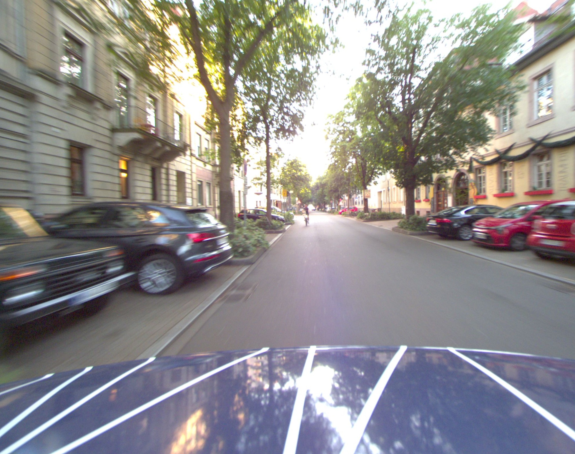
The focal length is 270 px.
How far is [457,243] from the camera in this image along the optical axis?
10.2 m

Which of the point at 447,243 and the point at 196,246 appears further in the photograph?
the point at 447,243

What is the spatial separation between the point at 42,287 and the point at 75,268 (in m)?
0.46

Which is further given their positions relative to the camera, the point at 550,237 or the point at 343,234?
the point at 343,234

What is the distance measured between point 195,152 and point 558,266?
797 inches

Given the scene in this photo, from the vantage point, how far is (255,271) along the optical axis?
7.47m

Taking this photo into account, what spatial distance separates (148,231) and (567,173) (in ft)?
53.1

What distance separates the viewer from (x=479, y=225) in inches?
336

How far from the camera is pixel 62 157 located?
9.44 meters

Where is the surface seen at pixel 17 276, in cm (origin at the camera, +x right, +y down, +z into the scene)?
(-262, 47, 295)

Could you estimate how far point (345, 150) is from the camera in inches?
918

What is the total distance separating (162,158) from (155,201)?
8.20ft

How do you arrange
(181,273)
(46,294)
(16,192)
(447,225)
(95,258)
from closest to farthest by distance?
(46,294) < (95,258) < (181,273) < (16,192) < (447,225)

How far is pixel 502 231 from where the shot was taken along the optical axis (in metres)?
7.53

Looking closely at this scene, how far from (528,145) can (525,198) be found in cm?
279

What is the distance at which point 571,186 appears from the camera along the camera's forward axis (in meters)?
10.5

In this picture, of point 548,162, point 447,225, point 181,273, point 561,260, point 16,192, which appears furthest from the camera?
point 548,162

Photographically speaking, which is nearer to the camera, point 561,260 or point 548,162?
point 561,260

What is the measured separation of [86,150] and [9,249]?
27.8ft

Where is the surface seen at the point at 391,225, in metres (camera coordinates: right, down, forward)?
(7.79, -0.15, 19.20)

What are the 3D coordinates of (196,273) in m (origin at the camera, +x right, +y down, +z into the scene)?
(-1.53, 0.78, 4.86)

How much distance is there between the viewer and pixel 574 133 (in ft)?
33.3

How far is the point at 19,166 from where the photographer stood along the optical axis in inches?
329
